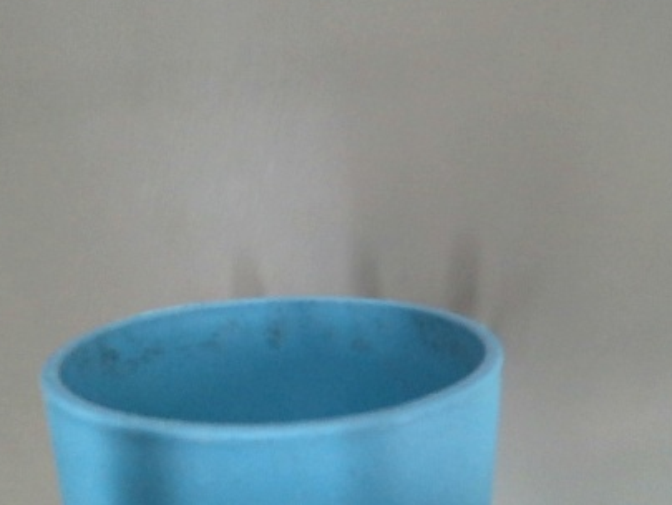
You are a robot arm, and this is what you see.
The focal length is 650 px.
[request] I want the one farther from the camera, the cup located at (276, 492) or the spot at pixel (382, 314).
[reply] The spot at pixel (382, 314)
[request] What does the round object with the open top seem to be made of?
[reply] Probably plastic
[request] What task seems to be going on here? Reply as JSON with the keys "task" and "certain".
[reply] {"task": "possibly approaching or looking at an open round container", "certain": false}
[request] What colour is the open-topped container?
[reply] Light blue
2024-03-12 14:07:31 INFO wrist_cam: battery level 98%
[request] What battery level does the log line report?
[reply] 98%
